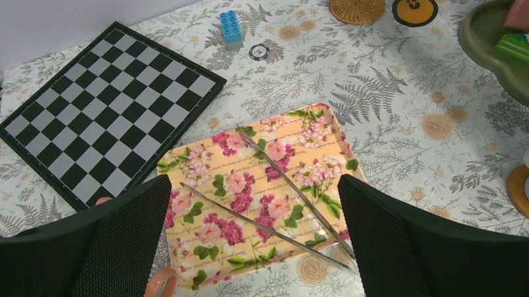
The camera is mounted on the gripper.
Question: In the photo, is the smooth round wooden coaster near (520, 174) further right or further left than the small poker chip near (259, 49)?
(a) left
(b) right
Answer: (b)

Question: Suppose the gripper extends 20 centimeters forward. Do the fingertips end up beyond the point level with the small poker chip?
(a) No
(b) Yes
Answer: (a)

